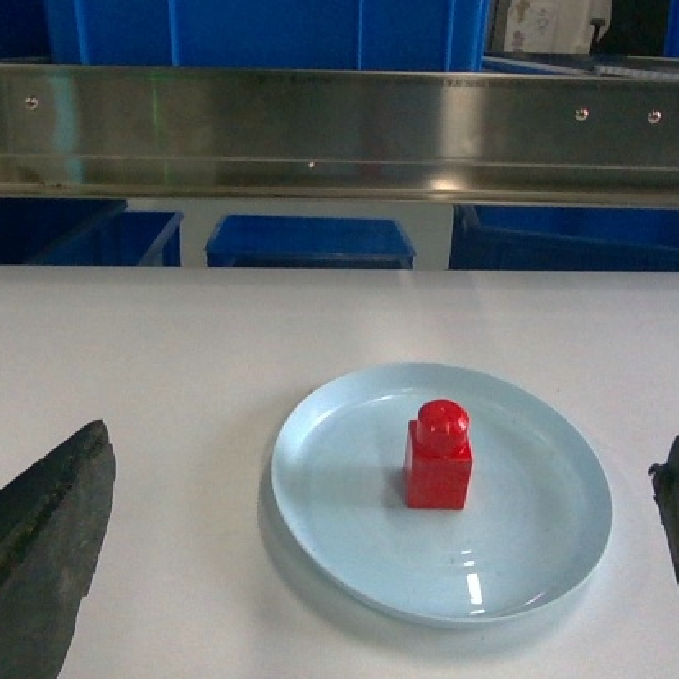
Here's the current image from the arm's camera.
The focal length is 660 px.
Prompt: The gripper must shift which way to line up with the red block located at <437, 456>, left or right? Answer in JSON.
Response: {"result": "right"}

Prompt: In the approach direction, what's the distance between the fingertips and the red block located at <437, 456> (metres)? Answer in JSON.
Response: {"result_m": 0.173}

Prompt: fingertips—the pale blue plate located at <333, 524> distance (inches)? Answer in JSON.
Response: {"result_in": 10.2}

